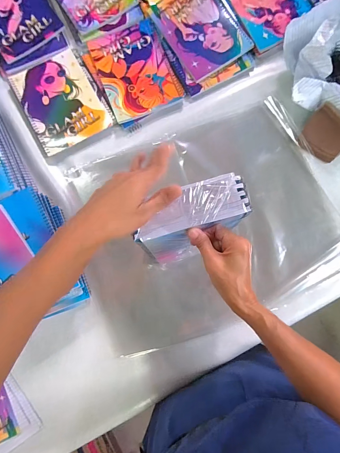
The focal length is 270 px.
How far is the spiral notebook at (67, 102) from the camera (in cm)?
55.5
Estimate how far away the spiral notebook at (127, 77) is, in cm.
56.3
